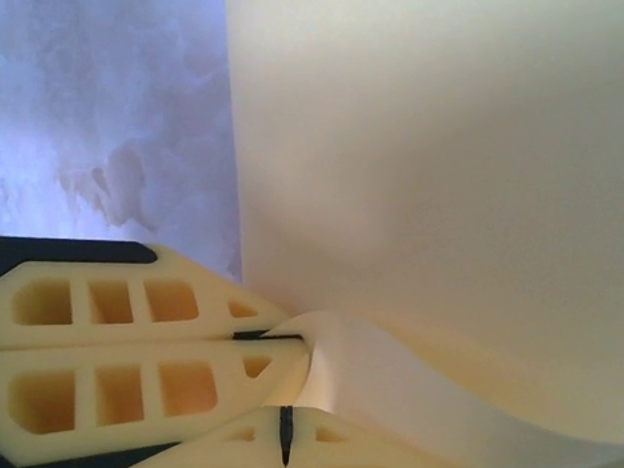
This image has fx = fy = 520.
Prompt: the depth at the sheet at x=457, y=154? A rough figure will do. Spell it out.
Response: eight centimetres

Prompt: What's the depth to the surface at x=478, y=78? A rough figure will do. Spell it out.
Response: eight centimetres

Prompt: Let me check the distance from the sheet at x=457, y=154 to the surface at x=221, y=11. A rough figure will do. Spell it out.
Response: seven centimetres

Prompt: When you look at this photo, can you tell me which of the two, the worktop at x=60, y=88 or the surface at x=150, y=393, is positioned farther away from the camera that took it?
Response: the worktop at x=60, y=88

